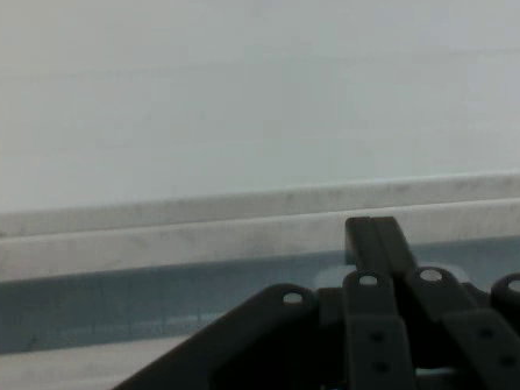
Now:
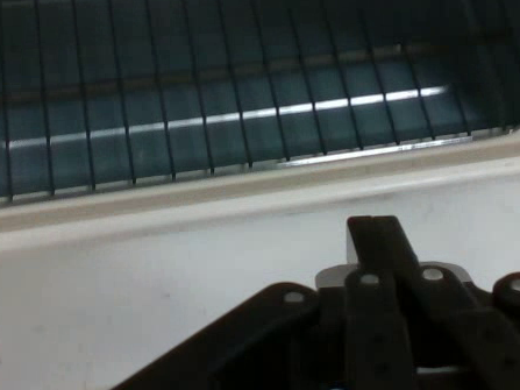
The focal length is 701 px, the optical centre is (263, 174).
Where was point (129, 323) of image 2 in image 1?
out of view
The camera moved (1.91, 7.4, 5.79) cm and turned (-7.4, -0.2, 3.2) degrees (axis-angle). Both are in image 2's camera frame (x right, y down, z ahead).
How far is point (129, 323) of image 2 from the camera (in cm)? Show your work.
In image 1: out of view, so can't triangulate
Depth ≈ 41.4 cm
